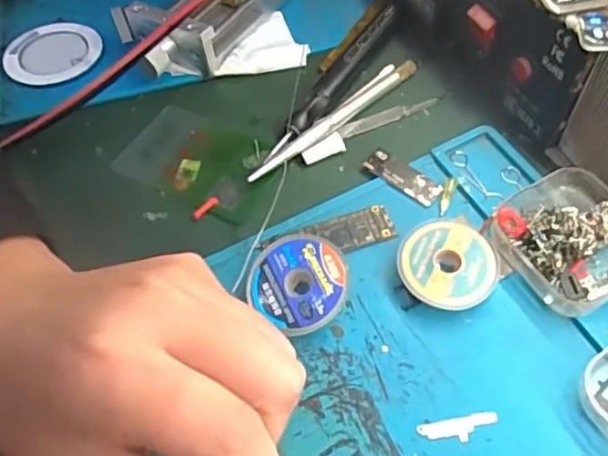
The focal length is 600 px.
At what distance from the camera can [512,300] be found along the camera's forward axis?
10.67 inches

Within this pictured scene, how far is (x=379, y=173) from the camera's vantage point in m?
0.31

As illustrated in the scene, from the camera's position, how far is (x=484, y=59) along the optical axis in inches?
12.57

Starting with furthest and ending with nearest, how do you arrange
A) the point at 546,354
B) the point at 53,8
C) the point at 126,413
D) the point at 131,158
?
the point at 53,8
the point at 131,158
the point at 546,354
the point at 126,413

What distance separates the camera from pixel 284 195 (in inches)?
12.56

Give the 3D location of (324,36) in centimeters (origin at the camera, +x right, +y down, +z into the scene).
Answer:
(1.4, -12.8, 38.5)

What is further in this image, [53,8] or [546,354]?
[53,8]

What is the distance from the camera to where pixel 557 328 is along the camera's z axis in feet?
0.86

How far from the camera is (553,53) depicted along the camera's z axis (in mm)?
265

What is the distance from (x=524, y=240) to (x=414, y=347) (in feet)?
0.24

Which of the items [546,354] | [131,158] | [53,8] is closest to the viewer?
[546,354]

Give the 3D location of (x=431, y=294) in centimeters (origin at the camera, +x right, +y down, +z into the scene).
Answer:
(5.8, 2.9, 26.6)

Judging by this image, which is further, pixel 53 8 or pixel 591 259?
pixel 53 8

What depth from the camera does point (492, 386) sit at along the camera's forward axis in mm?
253

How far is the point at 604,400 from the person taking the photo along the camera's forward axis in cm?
23.9

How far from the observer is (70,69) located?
0.38m

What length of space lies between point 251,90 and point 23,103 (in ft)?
0.44

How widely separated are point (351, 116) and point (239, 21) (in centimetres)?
10.3

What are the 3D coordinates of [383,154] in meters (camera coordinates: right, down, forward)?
(0.044, -0.040, 0.319)

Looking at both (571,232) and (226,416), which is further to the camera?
(571,232)

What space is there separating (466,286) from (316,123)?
0.416ft

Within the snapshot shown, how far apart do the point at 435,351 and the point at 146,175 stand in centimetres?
17.9

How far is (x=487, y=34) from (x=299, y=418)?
0.21m
